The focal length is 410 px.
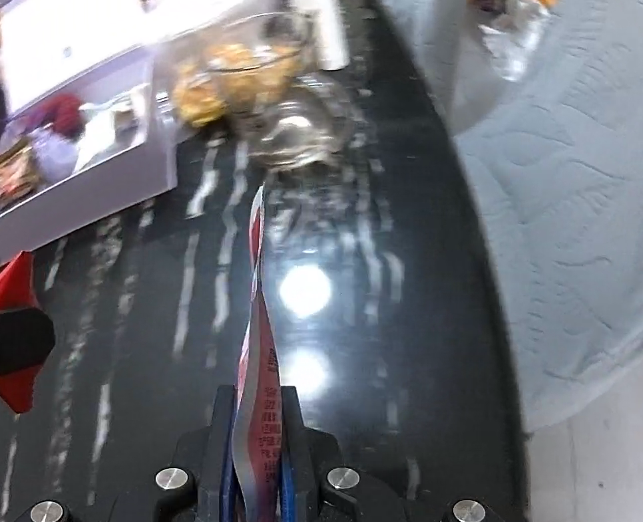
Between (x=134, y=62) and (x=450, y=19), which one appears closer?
(x=134, y=62)

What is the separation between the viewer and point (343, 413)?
225 mm

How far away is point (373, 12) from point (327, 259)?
1.254 ft

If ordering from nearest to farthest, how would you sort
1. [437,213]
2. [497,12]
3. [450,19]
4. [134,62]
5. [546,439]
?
1. [437,213]
2. [134,62]
3. [450,19]
4. [546,439]
5. [497,12]

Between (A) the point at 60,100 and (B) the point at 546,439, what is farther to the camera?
(B) the point at 546,439

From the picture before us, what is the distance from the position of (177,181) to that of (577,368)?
0.45 m

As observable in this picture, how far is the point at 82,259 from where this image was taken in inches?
12.65

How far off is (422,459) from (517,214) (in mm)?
396

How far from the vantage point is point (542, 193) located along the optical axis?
0.45m

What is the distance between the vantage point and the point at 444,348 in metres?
0.24

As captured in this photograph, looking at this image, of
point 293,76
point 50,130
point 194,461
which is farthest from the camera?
point 50,130

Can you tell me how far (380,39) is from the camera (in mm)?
424

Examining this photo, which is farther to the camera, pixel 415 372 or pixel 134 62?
pixel 134 62

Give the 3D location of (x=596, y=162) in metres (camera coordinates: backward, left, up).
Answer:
(-0.366, -0.304, 0.110)

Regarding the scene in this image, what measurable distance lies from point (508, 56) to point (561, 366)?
5.001ft

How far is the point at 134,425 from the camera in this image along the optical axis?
23.5cm

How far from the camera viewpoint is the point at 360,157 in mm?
326

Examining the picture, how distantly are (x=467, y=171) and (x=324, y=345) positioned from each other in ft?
1.49

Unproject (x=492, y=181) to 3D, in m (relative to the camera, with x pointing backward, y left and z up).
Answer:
(-0.545, -0.248, 0.114)

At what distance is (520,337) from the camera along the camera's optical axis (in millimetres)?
452

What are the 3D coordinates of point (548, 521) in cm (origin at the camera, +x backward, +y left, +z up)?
(-69.7, -55.2, -56.9)

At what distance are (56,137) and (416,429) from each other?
1.465ft

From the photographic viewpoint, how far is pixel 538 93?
1.489 feet
